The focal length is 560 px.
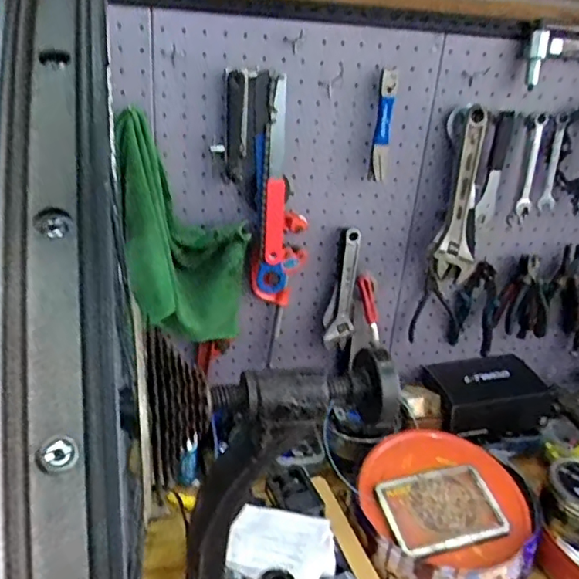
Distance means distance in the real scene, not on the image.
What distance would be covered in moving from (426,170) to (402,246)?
14.5 centimetres

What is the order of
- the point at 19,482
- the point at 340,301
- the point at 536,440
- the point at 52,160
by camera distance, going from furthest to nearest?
the point at 536,440
the point at 340,301
the point at 52,160
the point at 19,482

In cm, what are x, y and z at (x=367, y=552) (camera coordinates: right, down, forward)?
(12.2, 41.5, 88.9)

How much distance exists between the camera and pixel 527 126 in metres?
0.92

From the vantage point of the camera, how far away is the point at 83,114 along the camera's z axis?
2.728 ft

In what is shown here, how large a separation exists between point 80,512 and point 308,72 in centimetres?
84.0

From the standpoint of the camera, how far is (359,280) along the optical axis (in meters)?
1.00

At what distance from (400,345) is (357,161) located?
407mm

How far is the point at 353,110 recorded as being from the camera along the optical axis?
898 mm

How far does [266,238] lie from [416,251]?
12.01 inches

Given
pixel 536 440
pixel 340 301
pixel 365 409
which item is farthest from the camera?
pixel 536 440

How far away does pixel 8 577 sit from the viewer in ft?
0.37

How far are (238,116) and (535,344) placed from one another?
30.78 inches

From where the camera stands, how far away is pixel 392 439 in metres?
0.99

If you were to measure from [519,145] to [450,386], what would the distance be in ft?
1.60

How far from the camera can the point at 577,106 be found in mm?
888

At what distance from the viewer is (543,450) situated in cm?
113.4

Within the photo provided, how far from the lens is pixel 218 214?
0.93 metres

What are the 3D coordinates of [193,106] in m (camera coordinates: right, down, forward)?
(-0.147, -0.279, 0.860)

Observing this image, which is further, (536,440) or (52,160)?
(536,440)

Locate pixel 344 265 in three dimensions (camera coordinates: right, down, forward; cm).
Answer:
(9.8, -4.2, 99.8)

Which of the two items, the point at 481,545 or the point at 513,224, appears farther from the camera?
the point at 513,224

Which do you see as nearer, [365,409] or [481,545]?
[365,409]
